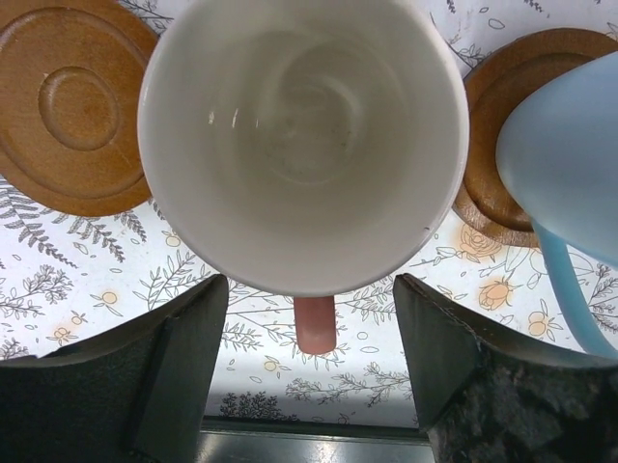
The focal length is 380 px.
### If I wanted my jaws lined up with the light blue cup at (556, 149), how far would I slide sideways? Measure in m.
0.090 m right.

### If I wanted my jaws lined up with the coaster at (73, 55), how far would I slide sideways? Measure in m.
0.115 m left.

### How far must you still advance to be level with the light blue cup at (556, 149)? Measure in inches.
1.2 in.

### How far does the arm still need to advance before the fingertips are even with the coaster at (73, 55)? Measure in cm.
10.1 cm.

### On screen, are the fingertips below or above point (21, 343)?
Above.

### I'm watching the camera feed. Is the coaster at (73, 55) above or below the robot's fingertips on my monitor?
Above.

